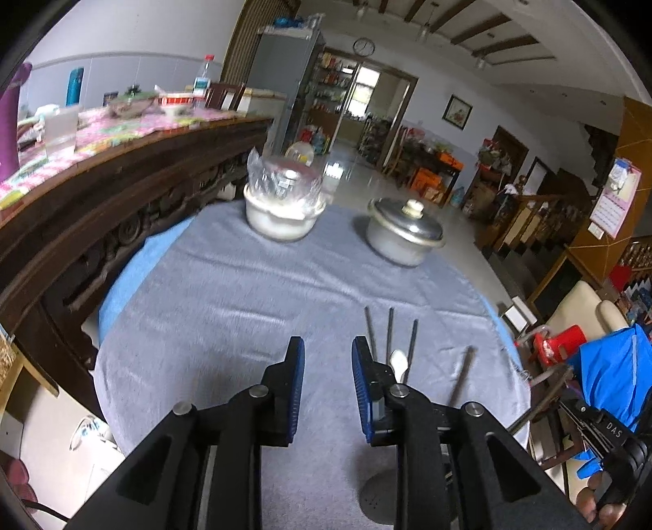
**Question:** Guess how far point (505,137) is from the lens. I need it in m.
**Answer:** 3.44 metres.

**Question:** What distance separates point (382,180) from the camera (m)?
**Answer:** 3.80 metres.

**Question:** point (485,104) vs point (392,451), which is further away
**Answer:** Point (485,104).

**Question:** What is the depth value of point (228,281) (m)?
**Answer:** 0.40 metres.

